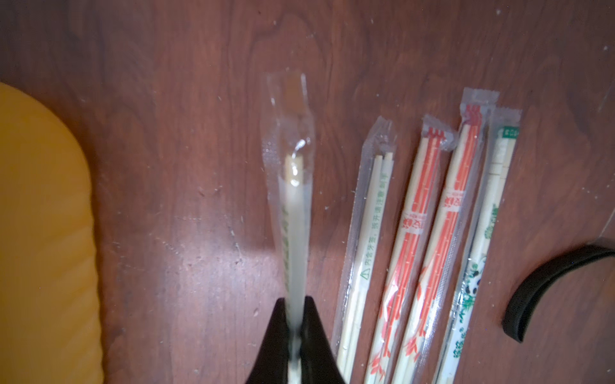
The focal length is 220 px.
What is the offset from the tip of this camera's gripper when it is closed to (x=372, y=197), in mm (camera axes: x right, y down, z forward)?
(40, -47, 28)

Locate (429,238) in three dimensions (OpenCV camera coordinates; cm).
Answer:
(7.8, 2.7, 13.0)

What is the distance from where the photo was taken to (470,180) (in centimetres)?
12.3

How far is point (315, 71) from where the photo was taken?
0.362 ft

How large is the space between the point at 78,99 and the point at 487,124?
0.694ft

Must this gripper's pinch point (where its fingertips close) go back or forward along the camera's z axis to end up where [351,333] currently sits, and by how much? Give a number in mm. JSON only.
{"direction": "forward", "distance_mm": 42}

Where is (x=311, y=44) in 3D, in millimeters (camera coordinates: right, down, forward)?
(6, -68, 108)

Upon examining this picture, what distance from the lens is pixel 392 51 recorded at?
0.365 ft

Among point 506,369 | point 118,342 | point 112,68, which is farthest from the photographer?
point 506,369

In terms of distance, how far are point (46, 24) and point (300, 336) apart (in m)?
0.164

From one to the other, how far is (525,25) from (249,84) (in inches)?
5.86

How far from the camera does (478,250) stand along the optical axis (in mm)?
129

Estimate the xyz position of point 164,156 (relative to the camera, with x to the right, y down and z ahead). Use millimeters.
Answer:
(-70, -16, 111)

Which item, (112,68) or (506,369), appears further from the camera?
(506,369)

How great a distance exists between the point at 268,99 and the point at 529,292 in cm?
19.7

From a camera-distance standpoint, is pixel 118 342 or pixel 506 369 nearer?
pixel 118 342

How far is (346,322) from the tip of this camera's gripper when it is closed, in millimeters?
57

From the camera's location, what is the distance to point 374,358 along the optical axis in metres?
0.140

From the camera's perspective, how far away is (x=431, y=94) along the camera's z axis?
4.60 inches

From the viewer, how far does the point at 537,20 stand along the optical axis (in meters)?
0.114

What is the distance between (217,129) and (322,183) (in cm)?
6.1

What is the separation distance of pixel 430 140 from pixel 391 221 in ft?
0.154

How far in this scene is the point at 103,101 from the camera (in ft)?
0.343

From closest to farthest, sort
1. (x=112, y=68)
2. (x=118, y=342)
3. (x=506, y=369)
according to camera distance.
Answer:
(x=112, y=68) → (x=118, y=342) → (x=506, y=369)

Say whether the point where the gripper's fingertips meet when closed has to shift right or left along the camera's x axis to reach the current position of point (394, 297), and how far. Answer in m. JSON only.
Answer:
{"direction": "right", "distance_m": 0.057}

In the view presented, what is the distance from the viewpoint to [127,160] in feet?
0.362

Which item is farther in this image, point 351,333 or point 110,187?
point 351,333
